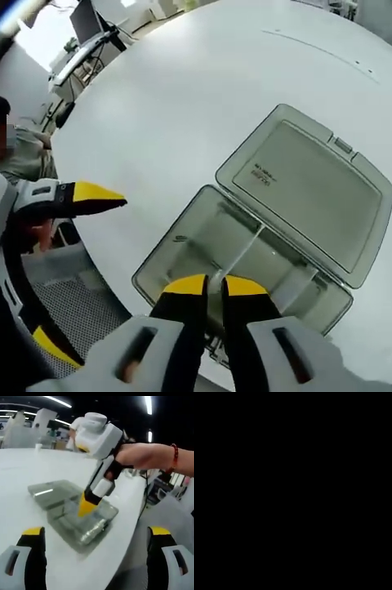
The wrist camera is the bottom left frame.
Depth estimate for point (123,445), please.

14.6 centimetres

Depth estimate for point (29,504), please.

21.3 centimetres

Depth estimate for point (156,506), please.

32.7 centimetres

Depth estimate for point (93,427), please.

12.2 centimetres

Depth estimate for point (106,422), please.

13.0 centimetres

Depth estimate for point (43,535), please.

8.2 centimetres

